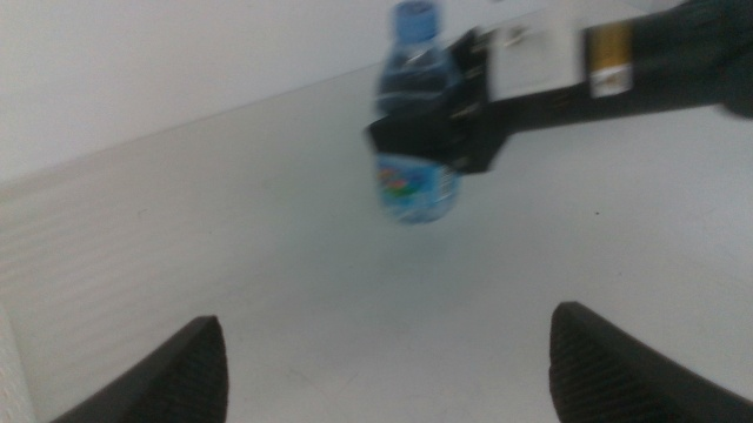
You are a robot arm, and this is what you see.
Horizontal alignment with the blue cap requires moving which way, left or right?
1: right 2: left
Answer: 1
Horizontal alignment with the bottle requires moving which way, left or right?
1: left 2: right
Answer: 2
